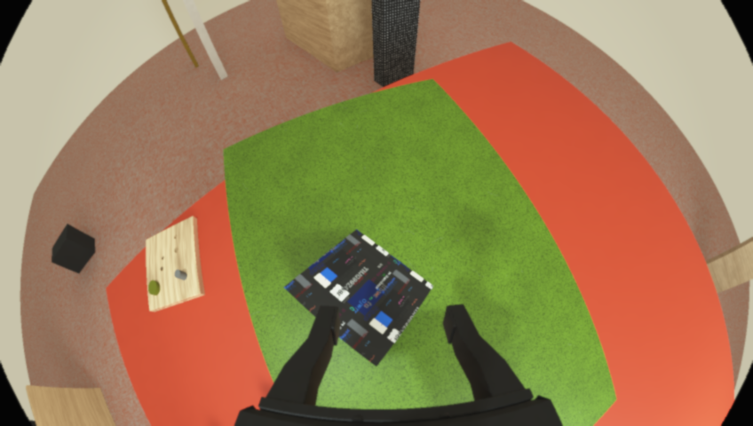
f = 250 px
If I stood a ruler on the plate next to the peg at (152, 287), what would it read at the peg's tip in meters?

0.008

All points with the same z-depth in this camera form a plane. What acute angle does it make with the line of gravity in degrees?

66

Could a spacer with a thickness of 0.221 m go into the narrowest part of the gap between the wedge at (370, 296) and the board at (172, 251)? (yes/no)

no

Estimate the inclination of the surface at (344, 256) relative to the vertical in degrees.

62

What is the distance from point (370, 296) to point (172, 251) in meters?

0.299

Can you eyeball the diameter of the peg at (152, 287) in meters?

0.022

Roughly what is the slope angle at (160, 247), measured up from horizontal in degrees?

0

